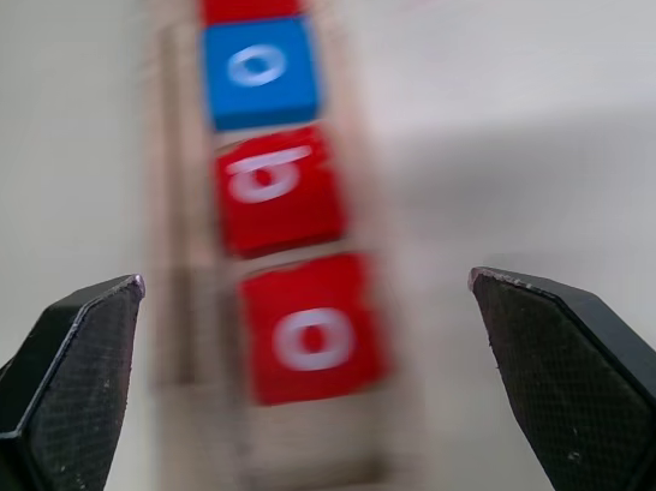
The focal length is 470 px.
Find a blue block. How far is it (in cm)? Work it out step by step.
Location: (260, 64)
Edges: (206, 79), (313, 68)
Size in the image = √((313 − 206)² + (79 − 68)²) = 108 px
Real size ≈ 3.4 cm
Distance from the camera = focal length × real size ÷ size in the image = 470 × 3.4 ÷ 108 = 14.8 cm
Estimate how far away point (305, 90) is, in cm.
14.5
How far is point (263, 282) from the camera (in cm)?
12.6
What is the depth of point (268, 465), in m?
0.12
